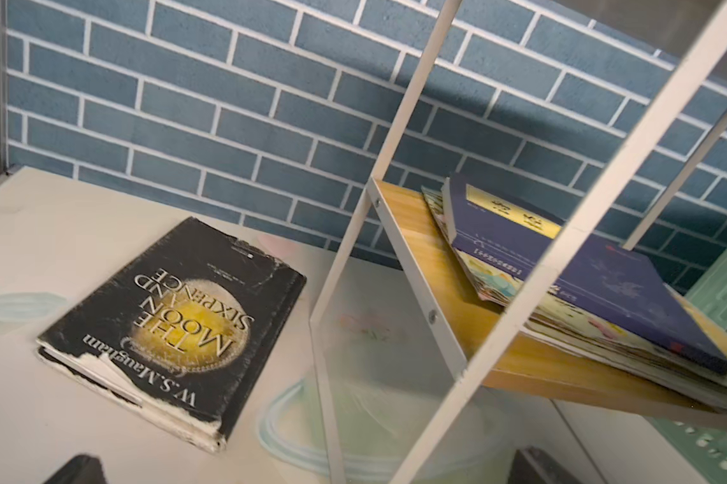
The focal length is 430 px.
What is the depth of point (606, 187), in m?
0.16
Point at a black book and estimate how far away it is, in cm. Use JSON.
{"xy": [169, 339], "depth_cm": 34.3}
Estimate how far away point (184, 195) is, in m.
0.56
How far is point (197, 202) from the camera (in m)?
0.57
